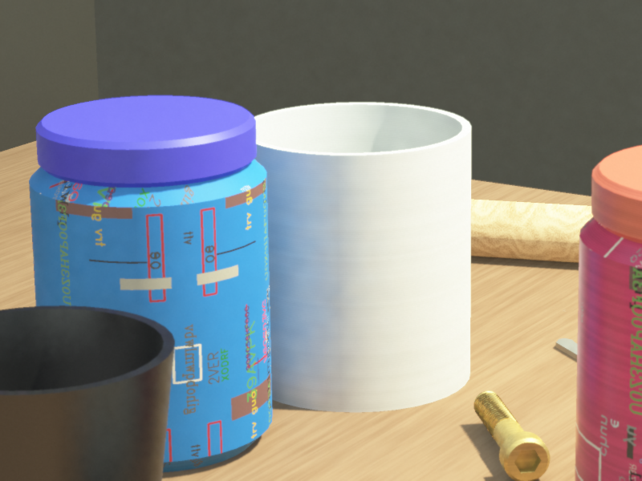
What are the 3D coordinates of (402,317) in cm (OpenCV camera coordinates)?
(2.9, 2.7, 75.5)

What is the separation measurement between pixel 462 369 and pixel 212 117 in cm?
14.4

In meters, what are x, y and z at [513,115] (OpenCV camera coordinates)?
(0.318, -0.207, 3.547)

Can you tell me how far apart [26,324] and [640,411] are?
0.17m

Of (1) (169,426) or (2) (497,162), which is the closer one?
(1) (169,426)

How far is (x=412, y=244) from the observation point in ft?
2.46

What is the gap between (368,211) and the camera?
0.74 m

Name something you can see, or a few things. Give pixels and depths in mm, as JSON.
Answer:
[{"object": "bolt", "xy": [512, 440], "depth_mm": 695}, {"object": "jar", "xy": [166, 250], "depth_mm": 684}]

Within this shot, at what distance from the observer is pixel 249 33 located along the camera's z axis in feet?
11.99

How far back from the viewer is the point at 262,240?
71.2cm

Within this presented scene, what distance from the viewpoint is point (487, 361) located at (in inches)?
31.98

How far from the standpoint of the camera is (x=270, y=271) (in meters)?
0.76

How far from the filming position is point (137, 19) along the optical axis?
3715mm

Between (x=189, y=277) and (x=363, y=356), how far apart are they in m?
0.09

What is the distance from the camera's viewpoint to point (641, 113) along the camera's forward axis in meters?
3.48

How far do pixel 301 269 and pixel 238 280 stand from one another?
0.182 feet

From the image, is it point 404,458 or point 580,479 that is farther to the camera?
point 404,458

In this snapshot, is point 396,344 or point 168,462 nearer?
point 168,462
